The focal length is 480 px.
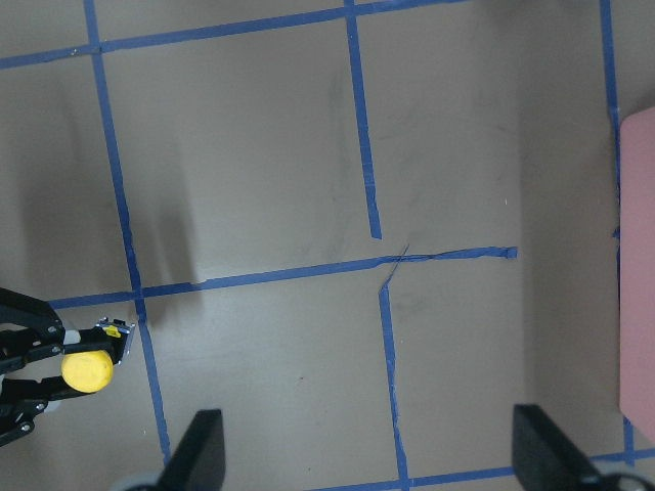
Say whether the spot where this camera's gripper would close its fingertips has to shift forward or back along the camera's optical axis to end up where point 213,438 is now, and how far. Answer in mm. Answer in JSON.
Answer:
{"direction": "back", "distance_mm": 27}

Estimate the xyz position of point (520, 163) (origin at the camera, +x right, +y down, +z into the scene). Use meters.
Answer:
(0.184, -0.081, 0.455)

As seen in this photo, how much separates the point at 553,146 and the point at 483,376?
23.6cm

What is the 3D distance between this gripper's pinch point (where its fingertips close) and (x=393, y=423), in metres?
0.35

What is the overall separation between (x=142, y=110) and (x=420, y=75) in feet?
0.87

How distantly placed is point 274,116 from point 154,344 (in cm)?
25.7

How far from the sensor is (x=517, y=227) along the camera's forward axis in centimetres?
46.2

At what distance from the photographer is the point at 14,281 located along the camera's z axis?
1.555 ft

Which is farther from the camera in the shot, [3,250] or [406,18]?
[3,250]

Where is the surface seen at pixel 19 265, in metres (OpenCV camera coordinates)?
(-0.308, 0.018, 0.472)

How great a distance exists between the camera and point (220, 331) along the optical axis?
0.48 meters

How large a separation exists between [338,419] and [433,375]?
10.7cm

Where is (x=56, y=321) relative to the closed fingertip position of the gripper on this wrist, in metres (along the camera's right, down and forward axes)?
(-0.204, -0.005, 0.174)

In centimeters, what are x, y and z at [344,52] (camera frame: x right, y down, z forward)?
(1.5, -18.2, 44.5)

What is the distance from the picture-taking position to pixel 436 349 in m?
0.48

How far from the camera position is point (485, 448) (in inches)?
19.26

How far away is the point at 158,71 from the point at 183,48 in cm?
3.2

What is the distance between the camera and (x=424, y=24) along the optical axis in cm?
44.1

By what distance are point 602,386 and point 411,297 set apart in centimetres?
21.6

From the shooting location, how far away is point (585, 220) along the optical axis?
46.1cm

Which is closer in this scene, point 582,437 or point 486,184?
point 486,184

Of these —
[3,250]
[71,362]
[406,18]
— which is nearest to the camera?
[71,362]

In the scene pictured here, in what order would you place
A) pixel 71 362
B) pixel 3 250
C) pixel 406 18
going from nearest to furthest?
pixel 71 362 < pixel 406 18 < pixel 3 250

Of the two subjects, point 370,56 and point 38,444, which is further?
point 38,444

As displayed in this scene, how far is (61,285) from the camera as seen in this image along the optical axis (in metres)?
0.47

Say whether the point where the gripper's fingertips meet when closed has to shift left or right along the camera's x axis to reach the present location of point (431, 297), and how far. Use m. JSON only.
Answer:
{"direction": "right", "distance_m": 0.090}

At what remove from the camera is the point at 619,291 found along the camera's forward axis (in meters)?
0.47
